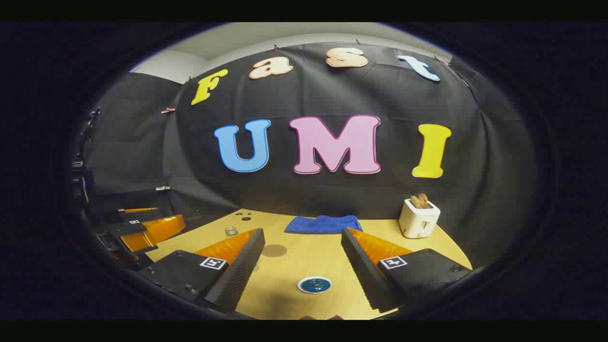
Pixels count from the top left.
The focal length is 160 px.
Is the round brown coaster at (275, 250) farther from the camera than the teacup at (314, 284)?
(A) Yes
(B) No
(A)

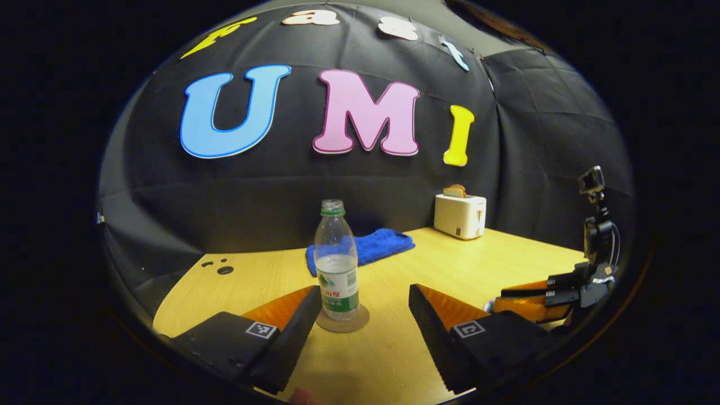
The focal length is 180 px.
Is point (302, 337) farther from the camera than the round coaster at (343, 325)?
(A) Yes
(B) No
(B)

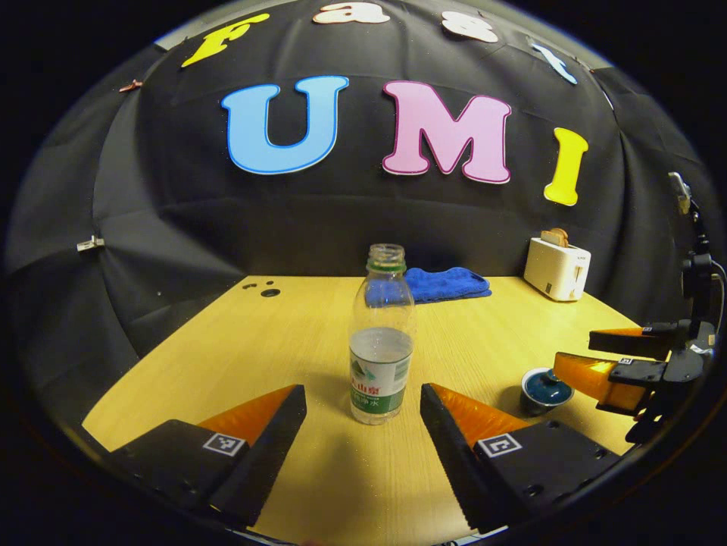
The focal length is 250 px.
Is point (528, 390) farther from the camera than point (313, 133)?
(A) No
(B) Yes
(A)

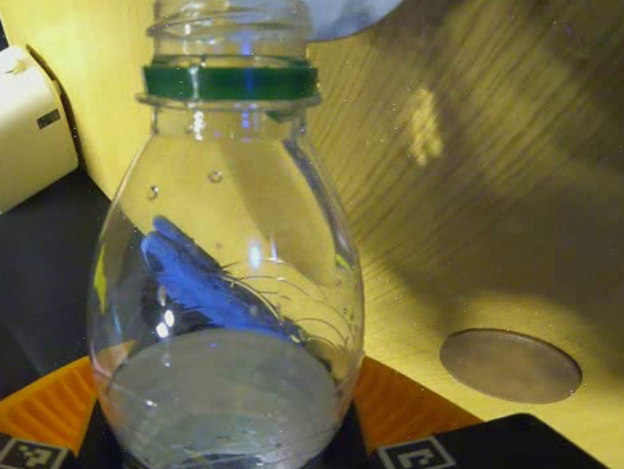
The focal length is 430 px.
Is point (321, 255) farther from the camera than point (15, 384)?
(A) No
(B) Yes
(A)

